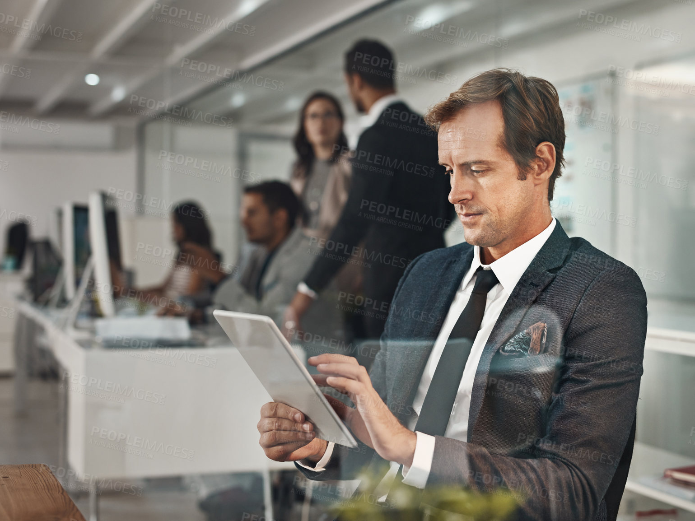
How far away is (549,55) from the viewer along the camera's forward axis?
2823 millimetres

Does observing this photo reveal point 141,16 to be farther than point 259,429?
Yes

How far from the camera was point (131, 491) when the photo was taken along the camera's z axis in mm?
3106

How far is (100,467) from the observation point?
2.33 metres

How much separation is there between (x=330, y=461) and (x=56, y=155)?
4572mm

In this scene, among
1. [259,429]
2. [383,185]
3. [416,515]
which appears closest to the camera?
[416,515]

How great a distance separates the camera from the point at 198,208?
15.8 ft

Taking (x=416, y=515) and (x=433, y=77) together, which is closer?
(x=416, y=515)

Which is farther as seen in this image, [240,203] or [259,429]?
[240,203]

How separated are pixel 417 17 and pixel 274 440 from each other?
3250mm

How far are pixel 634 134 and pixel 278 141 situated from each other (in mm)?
3037

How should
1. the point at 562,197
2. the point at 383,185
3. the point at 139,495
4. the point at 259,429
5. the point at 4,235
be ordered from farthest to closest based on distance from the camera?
the point at 4,235, the point at 139,495, the point at 383,185, the point at 562,197, the point at 259,429

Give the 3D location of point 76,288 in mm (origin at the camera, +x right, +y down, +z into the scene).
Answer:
(-1165, 121, 3183)

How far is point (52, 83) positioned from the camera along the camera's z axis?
4980 millimetres

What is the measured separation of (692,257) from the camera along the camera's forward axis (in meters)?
2.45

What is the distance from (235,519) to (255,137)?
3175 mm

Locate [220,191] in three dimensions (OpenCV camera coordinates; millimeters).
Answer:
(-940, -509, 5449)

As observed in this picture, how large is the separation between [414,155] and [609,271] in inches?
46.0

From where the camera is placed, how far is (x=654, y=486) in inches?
71.4

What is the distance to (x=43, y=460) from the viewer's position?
356 cm

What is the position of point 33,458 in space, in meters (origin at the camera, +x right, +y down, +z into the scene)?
(-1.53, 0.96, 3.60)

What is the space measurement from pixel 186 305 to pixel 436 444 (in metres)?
2.37

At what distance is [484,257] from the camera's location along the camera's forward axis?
48.5 inches
